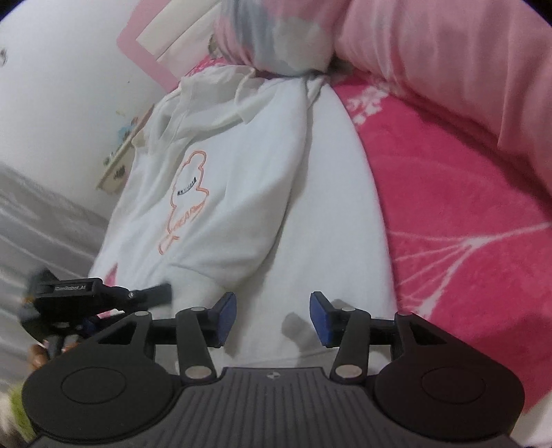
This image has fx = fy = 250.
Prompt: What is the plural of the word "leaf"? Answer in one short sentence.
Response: The plural of "leaf" is "leaves".

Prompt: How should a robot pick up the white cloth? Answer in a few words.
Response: Pinch an edge and lift gently.

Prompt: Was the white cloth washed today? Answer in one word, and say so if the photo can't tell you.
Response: Unknown

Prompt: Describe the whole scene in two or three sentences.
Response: A crumpled white cloth with a stitched outline on it lies on a bright pink fabric surface, with paler pink, puffy fabric behind it. The dark fingers of a gripper reach in from the bottom edge, and another black gripper reaches in from the left. The far left side is pale and blurry.

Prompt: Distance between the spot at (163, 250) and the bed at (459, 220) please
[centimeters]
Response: roughly 38.2cm

